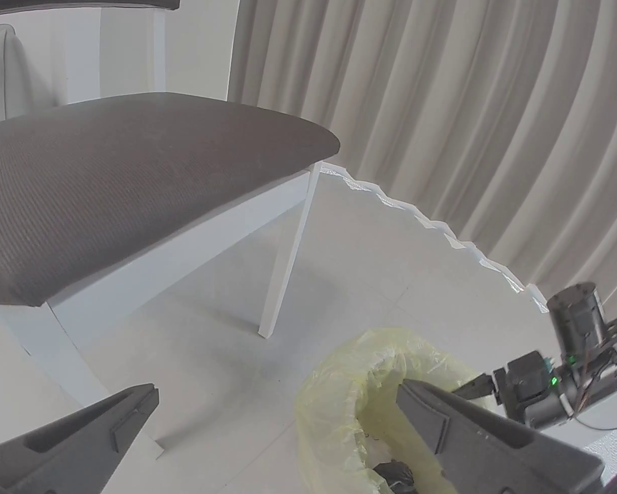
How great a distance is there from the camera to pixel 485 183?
3.552 feet

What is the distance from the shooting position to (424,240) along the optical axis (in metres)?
1.169

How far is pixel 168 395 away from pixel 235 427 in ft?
0.450

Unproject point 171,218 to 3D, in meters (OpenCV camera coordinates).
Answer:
(-0.073, -0.016, 0.128)

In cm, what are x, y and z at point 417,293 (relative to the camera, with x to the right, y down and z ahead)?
(36.4, 15.1, 84.5)

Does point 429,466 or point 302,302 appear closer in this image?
point 429,466

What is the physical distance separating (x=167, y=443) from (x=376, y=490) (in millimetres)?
348

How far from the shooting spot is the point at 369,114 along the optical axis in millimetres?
1309

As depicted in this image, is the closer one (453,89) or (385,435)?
(385,435)

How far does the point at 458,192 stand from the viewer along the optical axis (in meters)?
1.212

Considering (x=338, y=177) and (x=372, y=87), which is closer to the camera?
(x=372, y=87)

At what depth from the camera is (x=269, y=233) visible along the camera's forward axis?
35.07 inches

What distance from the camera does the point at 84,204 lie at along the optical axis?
0.321 ft

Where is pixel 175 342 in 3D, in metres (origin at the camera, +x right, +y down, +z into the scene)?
(-0.276, 0.202, 0.483)

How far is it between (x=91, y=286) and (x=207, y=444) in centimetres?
39.5

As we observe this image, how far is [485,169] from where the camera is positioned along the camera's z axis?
1074mm

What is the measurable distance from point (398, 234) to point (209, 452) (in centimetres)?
104.8

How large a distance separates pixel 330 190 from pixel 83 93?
1.140 meters

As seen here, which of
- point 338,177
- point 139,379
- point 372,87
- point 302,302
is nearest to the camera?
point 139,379

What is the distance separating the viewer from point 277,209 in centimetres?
30.0

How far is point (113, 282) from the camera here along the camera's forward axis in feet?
0.428

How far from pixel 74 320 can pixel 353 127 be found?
5.106ft

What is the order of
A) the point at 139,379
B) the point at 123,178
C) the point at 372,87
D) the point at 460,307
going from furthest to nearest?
the point at 372,87
the point at 460,307
the point at 139,379
the point at 123,178
